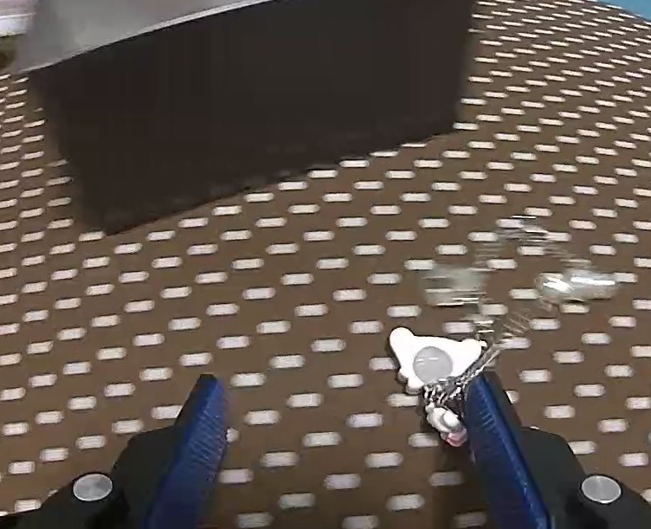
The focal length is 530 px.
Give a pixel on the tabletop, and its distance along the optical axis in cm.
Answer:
(3,321), 15.5 cm

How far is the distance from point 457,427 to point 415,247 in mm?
60

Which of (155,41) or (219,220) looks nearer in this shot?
(155,41)

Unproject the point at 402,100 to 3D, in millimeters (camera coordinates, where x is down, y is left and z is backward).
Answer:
(-56, -26, -176)

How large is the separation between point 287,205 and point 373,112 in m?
0.043

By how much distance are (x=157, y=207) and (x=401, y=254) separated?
8.2cm

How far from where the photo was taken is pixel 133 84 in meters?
0.135

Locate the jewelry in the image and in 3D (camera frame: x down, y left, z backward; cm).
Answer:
[449, 373], at (2.9, -3.3, -13.7)

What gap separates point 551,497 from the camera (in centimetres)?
7.3

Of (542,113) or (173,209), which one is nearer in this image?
(173,209)

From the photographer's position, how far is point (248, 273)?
0.163 metres

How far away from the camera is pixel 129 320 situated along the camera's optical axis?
0.155 meters

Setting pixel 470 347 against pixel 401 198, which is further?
pixel 401 198

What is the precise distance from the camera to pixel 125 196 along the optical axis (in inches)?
6.50

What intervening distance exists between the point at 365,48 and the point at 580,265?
97 millimetres

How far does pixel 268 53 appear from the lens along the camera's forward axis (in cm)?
14.3

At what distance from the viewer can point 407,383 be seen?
0.139 meters

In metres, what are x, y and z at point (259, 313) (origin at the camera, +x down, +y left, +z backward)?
(0.014, 0.019, -0.155)

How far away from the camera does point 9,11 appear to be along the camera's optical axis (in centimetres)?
56.8
